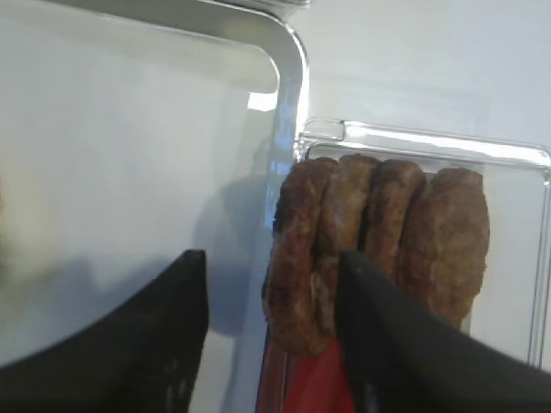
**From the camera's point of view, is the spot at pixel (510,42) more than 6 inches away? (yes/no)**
Yes

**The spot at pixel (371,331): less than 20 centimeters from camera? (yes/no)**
Yes

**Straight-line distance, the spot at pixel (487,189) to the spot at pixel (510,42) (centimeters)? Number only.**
9.2

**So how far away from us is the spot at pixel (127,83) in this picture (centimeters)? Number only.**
23.4

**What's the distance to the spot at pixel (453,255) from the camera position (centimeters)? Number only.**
23.2

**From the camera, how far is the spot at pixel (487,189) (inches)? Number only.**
10.9

